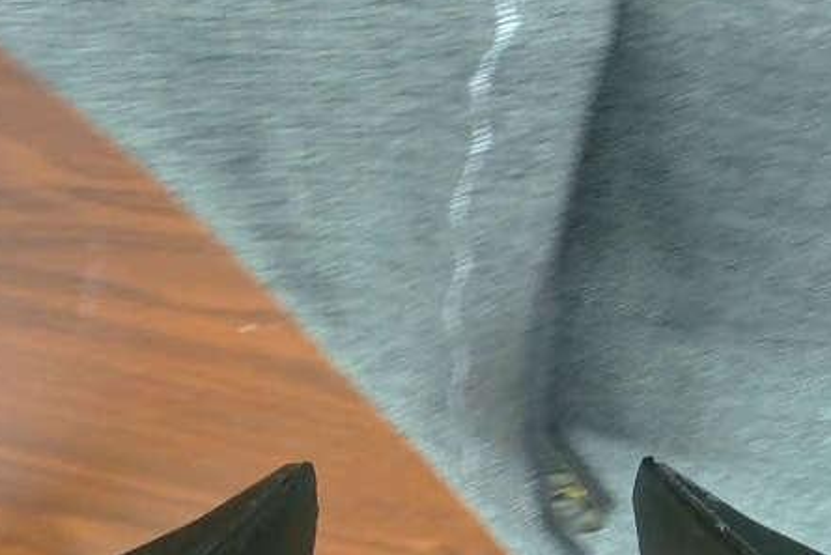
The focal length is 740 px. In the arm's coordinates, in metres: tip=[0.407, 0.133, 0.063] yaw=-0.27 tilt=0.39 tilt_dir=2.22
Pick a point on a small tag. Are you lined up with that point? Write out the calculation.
Small tag: pixel (574, 498)
Going straight down, the gripper lands at: (532, 355)
Gap right in the picture ≈ 0.014 m
Gap up in the picture ≈ -0.048 m
Picture right, in the arm's axes = (cos(yaw), sin(yaw)) = (cos(-0.27), sin(-0.27)) = (0.964, -0.267)
Picture up, in the arm's axes = (-sin(yaw), cos(yaw)) = (0.267, 0.964)
Move = gap right · picture right + gap up · picture up = 0.014 · (0.964, -0.267) + (-0.048) · (0.267, 0.964) = (0.001, -0.050) m
Goal = tip + move = (0.407, 0.133) + (0.001, -0.050) = (0.408, 0.083) m
Distance to move = √(0.001² + (-0.050)²) = 0.050 m
Lined up (within 0.02 m)? 0.050 ≥ 0.02, so no
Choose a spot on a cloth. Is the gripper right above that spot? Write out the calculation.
Cloth: pixel (803, 210)
Going straight down, the gripper lands at: (532, 355)
Gap right in the picture ≈ 0.054 m
Gap up in the picture ≈ 0.046 m
Picture right, in the arm's axes = (cos(yaw), sin(yaw)) = (cos(-0.27), sin(-0.27)) = (0.964, -0.267)
Picture up, in the arm's axes = (-sin(yaw), cos(yaw)) = (0.267, 0.964)
Move = gap right · picture right + gap up · picture up = 0.054 · (0.964, -0.267) + 0.046 · (0.267, 0.964) = (0.064, 0.030) m
Goal = tip + move = (0.407, 0.133) + (0.064, 0.030) = (0.471, 0.163) m
Distance to move = √(0.064² + 0.030²) = 0.071 m
Lined up (within 0.02 m)? 0.071 ≥ 0.02, so no
